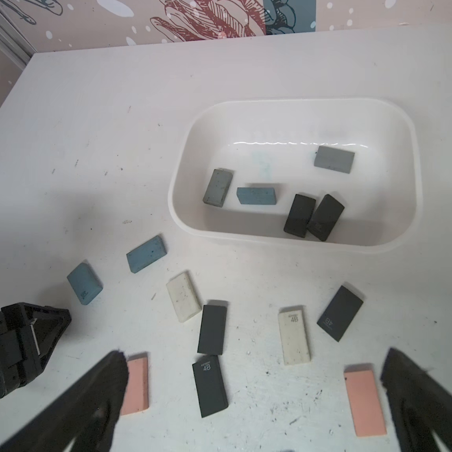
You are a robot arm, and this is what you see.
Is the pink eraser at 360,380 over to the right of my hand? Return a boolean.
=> True
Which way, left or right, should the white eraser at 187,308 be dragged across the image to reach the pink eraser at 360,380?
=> right
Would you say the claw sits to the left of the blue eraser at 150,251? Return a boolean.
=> False
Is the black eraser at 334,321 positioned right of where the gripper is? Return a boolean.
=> True
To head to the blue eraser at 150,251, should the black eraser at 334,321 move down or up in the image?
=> up
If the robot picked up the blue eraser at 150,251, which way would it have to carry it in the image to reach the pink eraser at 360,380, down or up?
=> down
